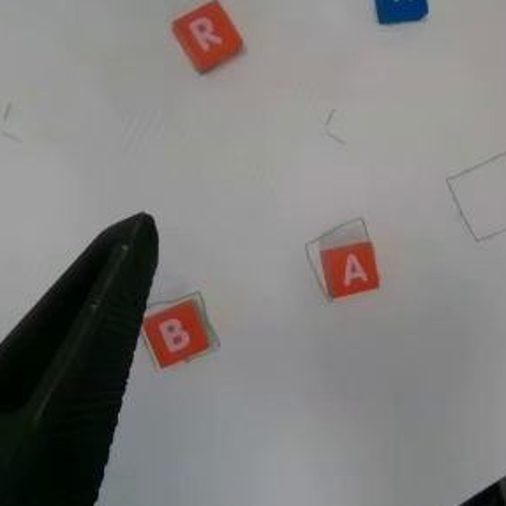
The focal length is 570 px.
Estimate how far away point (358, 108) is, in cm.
36.6
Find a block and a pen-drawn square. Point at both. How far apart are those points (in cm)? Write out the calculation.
Block: at (205, 30), depth ≈ 32.3 cm
Pen-drawn square: at (492, 189), depth ≈ 39.2 cm
Gap across the image ≈ 20.2 cm
Depth gap = 39.2 - 32.3 = 6.9 cm
Straight-line distance = √(gap across the image² + depth gap²) = √(20.2² + 6.9²) = 21.3 cm
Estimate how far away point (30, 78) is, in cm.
31.4
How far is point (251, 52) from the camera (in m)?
0.347
